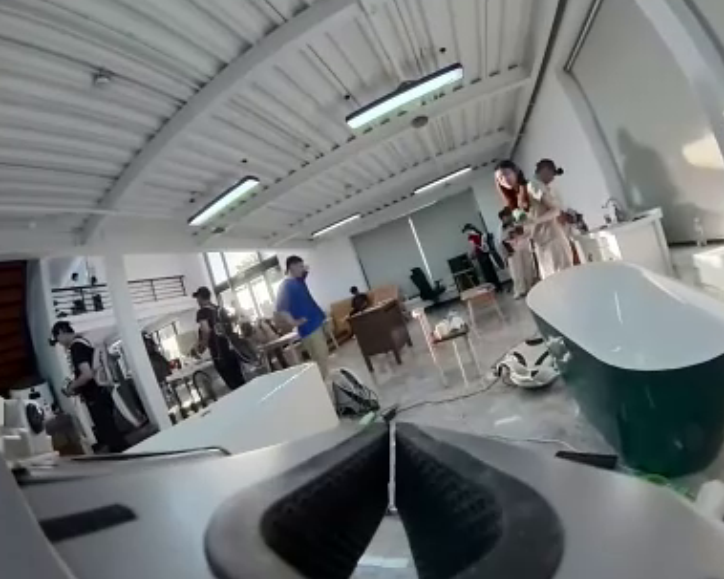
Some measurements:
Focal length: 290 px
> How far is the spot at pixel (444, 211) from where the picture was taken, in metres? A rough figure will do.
4.68 metres from the camera.
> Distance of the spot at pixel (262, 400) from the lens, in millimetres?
It's about 1766 millimetres away.
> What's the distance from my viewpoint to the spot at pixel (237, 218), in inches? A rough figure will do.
Roughly 167 inches from the viewpoint.
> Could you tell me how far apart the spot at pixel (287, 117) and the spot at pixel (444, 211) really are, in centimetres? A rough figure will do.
The distance is about 299 centimetres.
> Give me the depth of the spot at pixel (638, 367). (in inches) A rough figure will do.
23 inches or so.
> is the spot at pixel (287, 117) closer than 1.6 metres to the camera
no
